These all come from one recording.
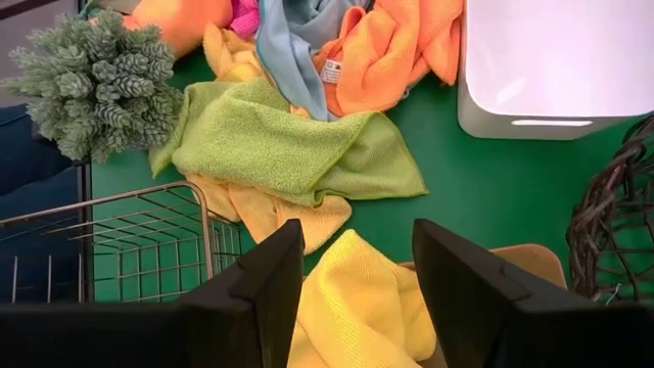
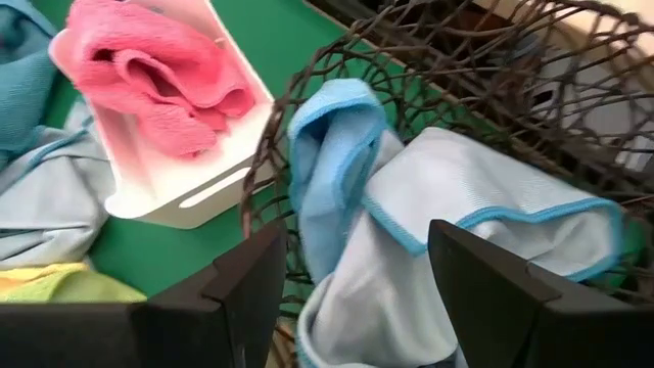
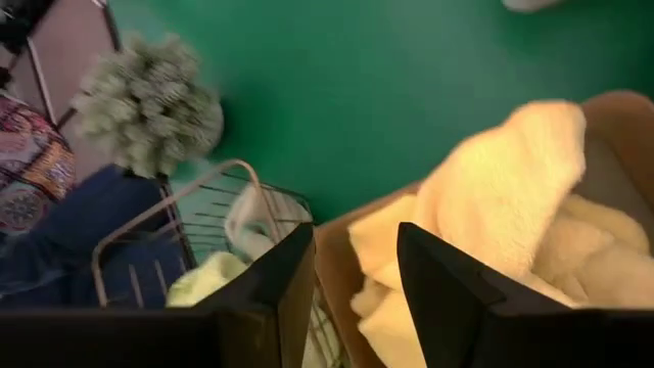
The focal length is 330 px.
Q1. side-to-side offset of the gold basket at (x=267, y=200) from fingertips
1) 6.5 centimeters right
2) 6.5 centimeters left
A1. 2

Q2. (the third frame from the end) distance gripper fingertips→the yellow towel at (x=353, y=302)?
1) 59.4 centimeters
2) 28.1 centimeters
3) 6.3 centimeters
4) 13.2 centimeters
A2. 4

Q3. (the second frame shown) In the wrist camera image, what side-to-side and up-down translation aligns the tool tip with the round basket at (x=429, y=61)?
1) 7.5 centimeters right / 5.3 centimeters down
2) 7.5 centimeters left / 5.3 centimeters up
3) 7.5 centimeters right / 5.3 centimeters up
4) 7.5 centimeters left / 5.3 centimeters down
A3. 3

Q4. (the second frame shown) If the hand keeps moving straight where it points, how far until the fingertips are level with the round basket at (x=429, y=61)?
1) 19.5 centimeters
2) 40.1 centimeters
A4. 1

